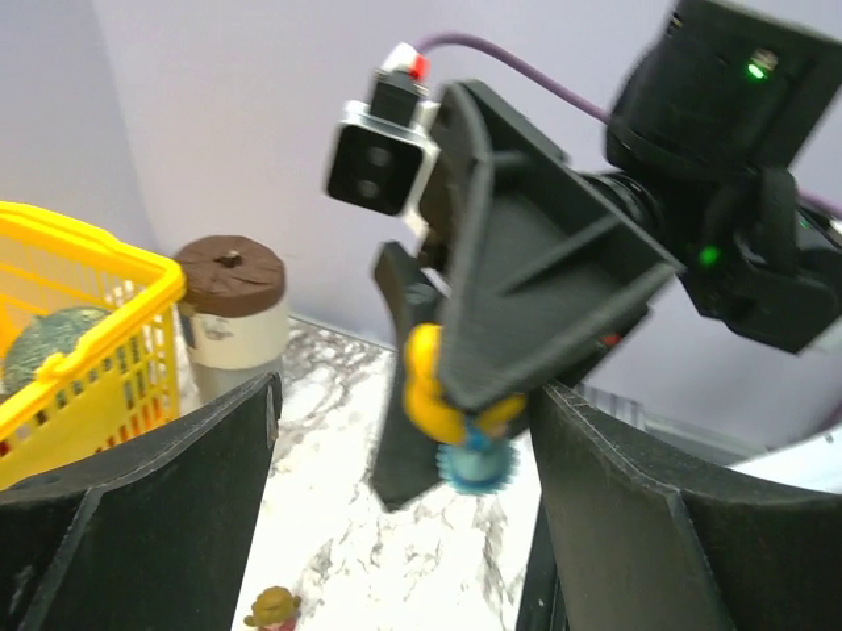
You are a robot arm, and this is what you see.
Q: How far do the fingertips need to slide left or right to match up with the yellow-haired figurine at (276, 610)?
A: Left 12.3 cm.
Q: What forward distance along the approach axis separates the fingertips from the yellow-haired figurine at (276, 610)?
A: 1.1 cm.
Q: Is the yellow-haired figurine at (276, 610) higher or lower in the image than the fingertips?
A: Lower.
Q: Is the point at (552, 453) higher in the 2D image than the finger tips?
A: No.
